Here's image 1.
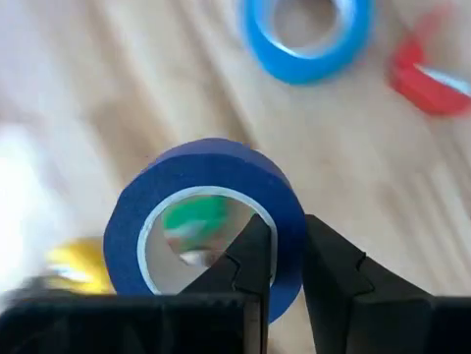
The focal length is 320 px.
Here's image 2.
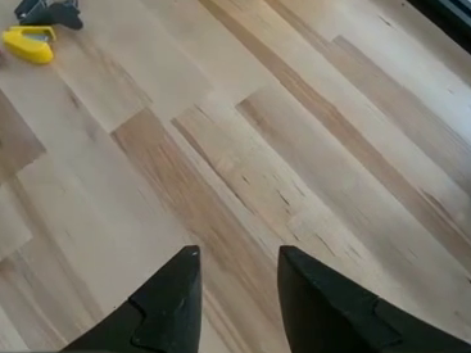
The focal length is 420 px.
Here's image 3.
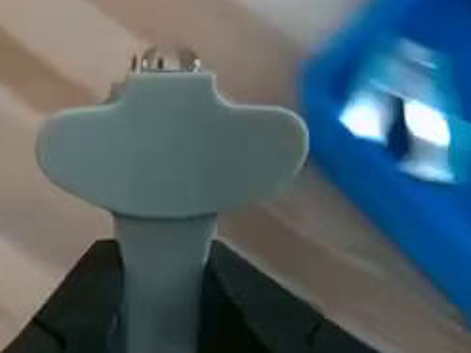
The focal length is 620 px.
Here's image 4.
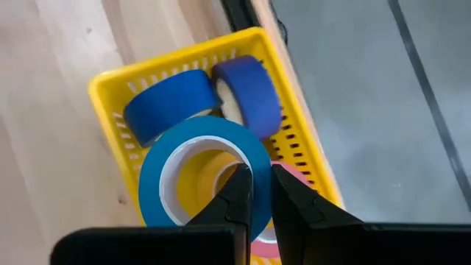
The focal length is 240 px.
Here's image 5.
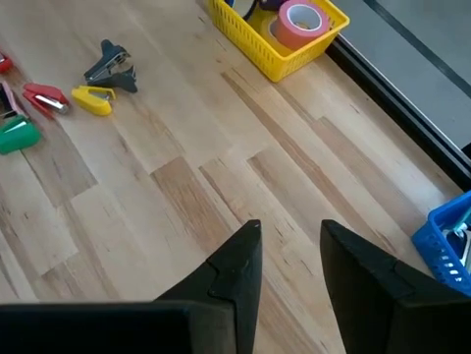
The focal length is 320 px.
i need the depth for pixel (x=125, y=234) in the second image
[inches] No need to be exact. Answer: 11 inches or so.
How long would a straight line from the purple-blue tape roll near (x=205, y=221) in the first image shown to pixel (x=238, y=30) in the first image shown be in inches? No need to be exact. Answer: Around 4 inches.
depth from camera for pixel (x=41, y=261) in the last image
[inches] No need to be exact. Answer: 11 inches or so.
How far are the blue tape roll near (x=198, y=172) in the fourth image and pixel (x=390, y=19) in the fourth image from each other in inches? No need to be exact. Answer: About 66 inches, straight-line.
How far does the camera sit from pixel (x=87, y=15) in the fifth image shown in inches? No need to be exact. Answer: It's 16 inches away.
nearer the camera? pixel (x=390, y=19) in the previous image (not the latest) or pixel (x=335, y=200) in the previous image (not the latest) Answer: Pixel (x=335, y=200) in the previous image (not the latest), by the look of it.
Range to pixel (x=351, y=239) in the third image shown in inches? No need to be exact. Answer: That's 9 inches.
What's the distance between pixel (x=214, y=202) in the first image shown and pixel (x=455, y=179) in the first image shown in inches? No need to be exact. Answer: Somewhere around 5 inches.
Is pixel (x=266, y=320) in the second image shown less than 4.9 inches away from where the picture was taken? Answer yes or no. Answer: no
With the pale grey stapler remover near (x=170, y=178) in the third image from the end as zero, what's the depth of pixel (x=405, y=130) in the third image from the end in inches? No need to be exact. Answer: 5 inches more distance.
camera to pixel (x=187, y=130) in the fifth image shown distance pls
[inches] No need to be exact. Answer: The depth is 14 inches.
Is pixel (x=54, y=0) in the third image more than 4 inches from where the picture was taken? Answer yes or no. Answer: yes
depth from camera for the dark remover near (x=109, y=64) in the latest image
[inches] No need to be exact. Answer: 14 inches, roughly.
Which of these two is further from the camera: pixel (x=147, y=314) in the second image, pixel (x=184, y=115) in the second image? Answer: Pixel (x=184, y=115) in the second image sits farther back.
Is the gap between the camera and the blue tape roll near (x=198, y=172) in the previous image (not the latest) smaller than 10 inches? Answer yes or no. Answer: yes
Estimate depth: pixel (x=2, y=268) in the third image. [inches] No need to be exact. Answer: It's 8 inches away.
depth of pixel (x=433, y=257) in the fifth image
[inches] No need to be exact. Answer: Around 11 inches.
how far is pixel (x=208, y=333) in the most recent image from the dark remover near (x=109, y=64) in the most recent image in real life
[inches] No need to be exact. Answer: That's roughly 15 inches.
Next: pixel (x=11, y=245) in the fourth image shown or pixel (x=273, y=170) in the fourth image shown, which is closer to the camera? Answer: pixel (x=273, y=170) in the fourth image shown
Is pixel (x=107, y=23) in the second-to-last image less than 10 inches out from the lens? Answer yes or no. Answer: yes
